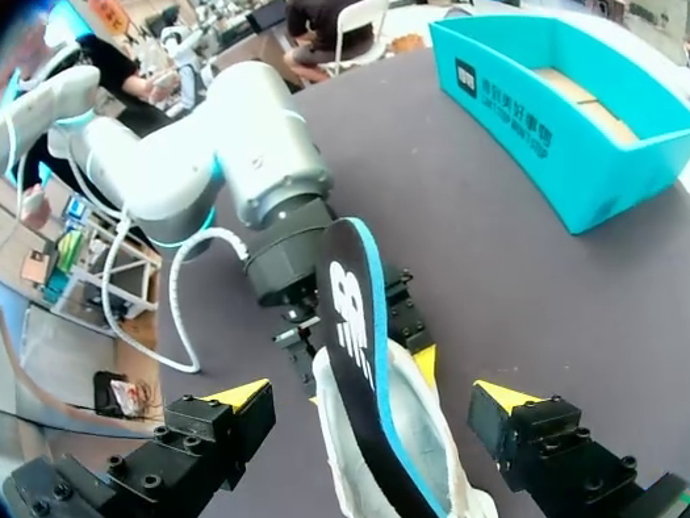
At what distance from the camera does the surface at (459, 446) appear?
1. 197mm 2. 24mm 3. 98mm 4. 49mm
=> 1.
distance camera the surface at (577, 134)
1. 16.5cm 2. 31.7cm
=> 1.
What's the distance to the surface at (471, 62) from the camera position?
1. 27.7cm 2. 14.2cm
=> 1.
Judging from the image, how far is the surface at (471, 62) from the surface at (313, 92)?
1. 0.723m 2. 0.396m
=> 2.
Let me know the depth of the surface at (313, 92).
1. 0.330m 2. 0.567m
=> 2.
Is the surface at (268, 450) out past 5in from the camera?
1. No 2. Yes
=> 2.
